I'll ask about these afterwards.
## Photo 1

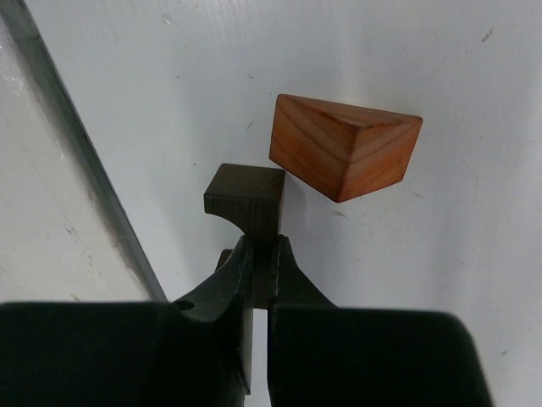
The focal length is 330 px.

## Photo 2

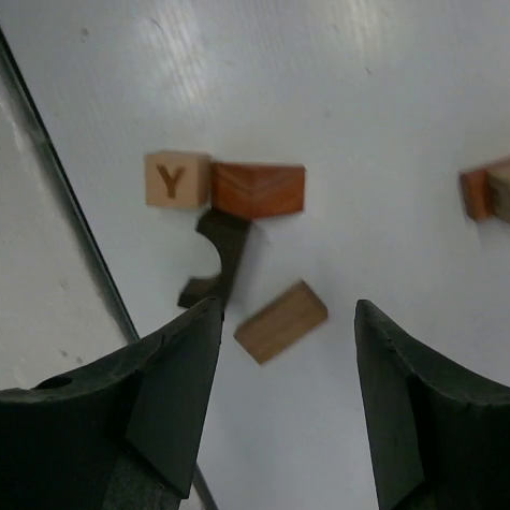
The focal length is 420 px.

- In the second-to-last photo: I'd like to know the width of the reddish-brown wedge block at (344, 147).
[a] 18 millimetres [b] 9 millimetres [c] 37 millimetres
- [c]
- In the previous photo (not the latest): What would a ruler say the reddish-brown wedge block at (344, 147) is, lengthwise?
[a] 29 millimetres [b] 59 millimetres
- [b]
